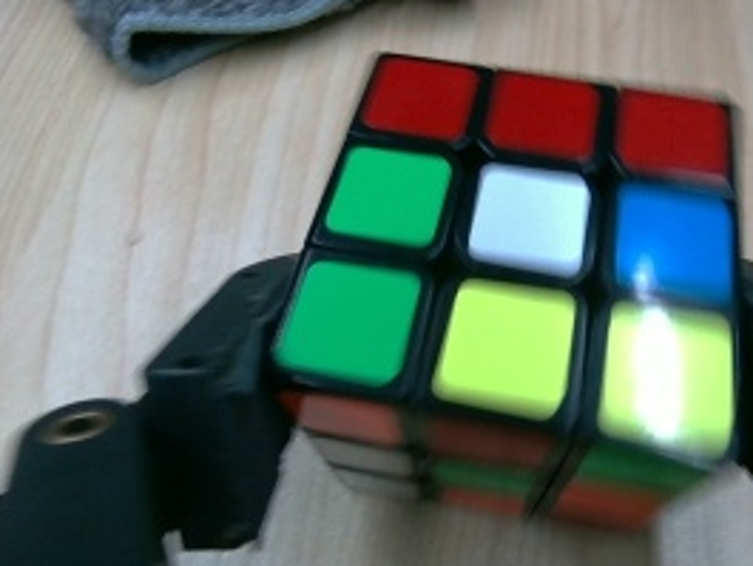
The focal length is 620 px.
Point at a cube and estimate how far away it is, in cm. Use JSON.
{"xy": [507, 362], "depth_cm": 7.3}
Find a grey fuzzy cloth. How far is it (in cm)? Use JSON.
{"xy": [166, 18], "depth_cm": 15.9}
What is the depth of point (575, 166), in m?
0.085
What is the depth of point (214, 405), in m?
0.068
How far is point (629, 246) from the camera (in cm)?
8.0
